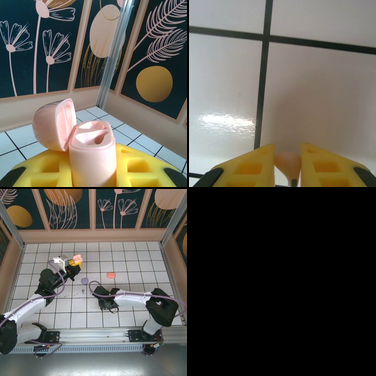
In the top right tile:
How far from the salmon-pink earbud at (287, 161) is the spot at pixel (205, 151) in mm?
59 millimeters
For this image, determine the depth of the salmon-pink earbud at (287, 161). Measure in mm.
93 millimeters
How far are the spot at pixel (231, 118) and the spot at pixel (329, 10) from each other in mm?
87 millimeters
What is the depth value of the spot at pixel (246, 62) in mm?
93 millimeters
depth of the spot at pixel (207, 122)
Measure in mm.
102 millimeters
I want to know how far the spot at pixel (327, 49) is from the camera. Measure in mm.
88 millimeters
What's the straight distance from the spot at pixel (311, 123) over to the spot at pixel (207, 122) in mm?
69 millimeters
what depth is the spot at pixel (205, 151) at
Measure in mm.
107 millimeters
